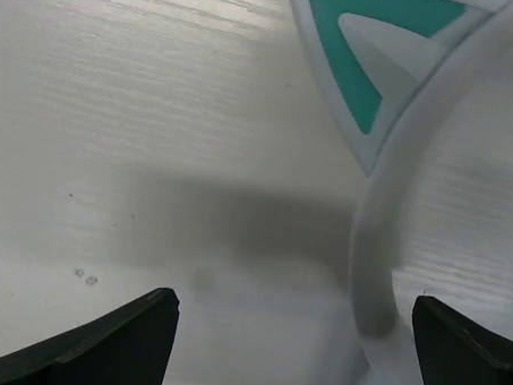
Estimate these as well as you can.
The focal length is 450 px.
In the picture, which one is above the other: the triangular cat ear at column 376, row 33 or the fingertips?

the triangular cat ear at column 376, row 33

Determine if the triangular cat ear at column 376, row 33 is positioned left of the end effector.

no

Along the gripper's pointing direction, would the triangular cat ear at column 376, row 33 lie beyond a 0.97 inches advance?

yes

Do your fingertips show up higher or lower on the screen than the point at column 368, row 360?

higher

